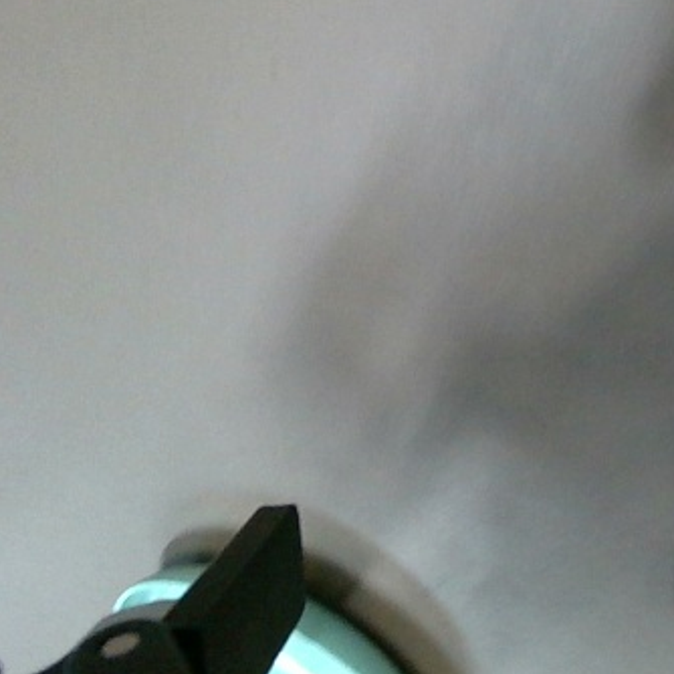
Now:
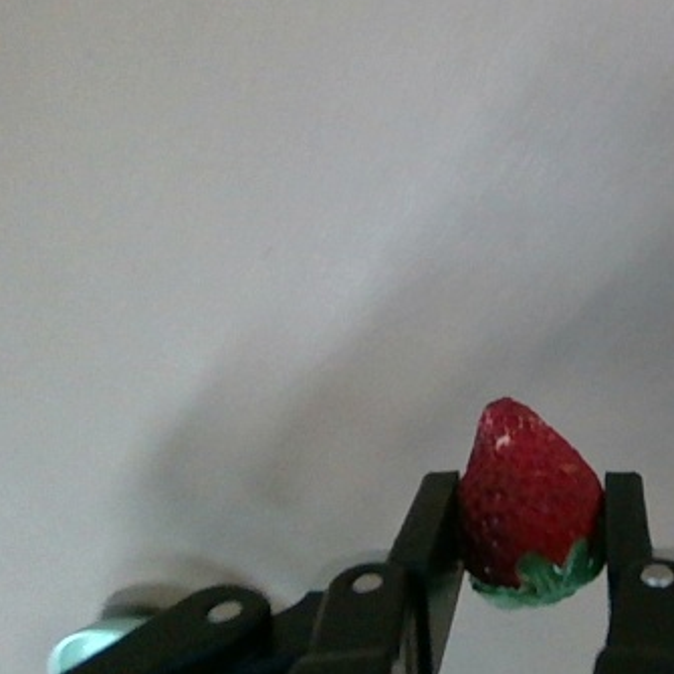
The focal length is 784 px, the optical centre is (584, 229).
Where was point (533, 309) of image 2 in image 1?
[653, 74]
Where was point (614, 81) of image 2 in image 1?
out of view
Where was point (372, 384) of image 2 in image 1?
[438, 229]
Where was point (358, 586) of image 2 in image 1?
on the gripper
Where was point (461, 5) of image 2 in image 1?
out of view
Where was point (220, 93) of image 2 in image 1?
out of view
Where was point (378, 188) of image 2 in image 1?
out of view
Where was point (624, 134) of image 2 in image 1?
out of view
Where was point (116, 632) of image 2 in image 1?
[177, 584]
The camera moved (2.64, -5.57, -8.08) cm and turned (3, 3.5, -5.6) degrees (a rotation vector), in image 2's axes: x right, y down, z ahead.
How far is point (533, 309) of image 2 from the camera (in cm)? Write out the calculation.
Match in image 1: (653, 74)
Lens distortion: small
Corrected for the turn = (653, 74) rotated by (-3, -3.5, 5.6) degrees = (617, 122)
Disparity in y = 122 − 309 = -187 px
Pixels from centre = 122 − 229 = -107 px
Depth = (focal length × move down − pixels from centre × move ahead) ÷ disparity = (784 × (-5.57) − (-107) × (-8.08)) ÷ (-187) = (-4366.88 − 864.56) ÷ (-187) = -5231.44 ÷ (-187) = 28.0 cm
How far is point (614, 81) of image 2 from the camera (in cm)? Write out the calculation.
Match in image 1: out of view, so can't triangulate
Depth by eye ≈ 23.7 cm
